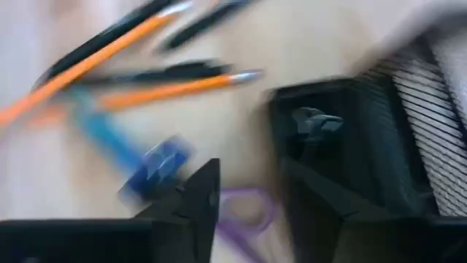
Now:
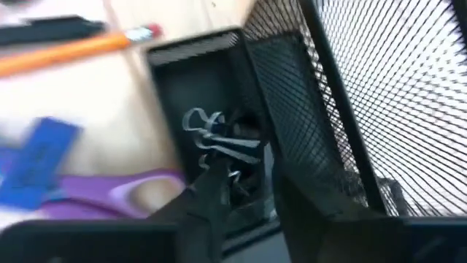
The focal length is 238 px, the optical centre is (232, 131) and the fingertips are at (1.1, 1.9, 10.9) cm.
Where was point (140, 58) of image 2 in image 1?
[258, 96]
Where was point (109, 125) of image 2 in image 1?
[220, 147]
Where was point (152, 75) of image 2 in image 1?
[267, 109]
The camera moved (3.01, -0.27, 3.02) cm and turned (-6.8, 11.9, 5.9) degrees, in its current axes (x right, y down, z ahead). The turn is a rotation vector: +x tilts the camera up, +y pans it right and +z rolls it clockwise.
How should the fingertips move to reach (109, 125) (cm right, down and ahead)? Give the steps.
Same point in image 1: (220, 147)
Lens distortion: small
With the camera's turn undone = (220, 147) rotated by (6.8, -11.9, -5.9) degrees = (170, 123)
Parallax in x = 170 − 109 = 61 px
Pixels from centre = 170 − 232 = -62 px
Depth = (focal length × move right − pixels from centre × move ahead) / parallax = (238 × 3.01 − (-62) × 3.02) / 61 = (716.38 − (-187.24)) / 61 = 903.62 / 61 = 14.8 cm
Right of the camera = (x − centre x) × depth / focal length = (109 − 232) × 14.8 / 238 = -7.6 cm
Down from the camera = (y − centre y) × depth / focal length = (125 − 131) × 14.8 / 238 = -0.4 cm
From the fingertips = (right, down, depth) − fingertips = (-7.6, -0.4, 14.8) − (1.1, 1.9, 10.9) = (-8.7, -2.3, 3.9) cm
If I closed now, would that point be between the fingertips? no
